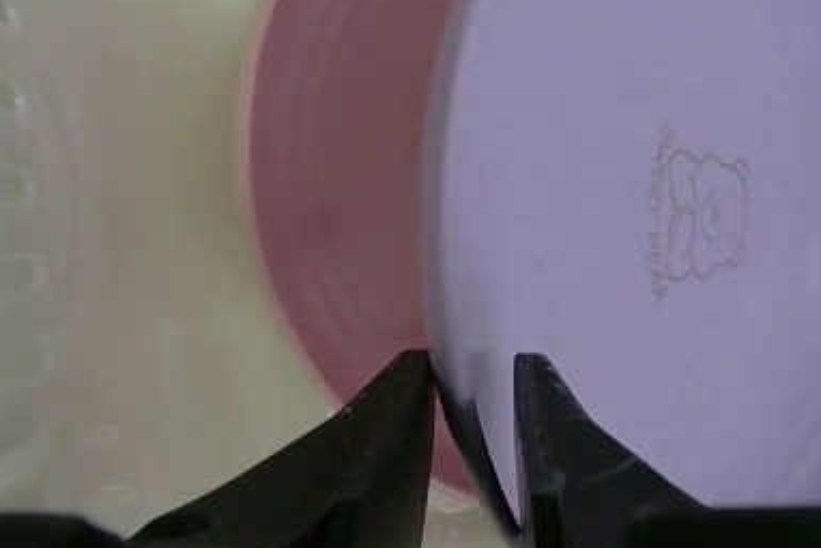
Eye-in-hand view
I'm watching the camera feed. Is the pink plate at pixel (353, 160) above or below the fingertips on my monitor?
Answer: Above.
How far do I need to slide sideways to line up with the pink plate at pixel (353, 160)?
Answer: 3.4 cm to the left.
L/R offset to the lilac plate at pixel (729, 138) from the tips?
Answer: 5.7 cm to the right.
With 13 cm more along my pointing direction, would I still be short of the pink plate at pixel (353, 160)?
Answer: No.
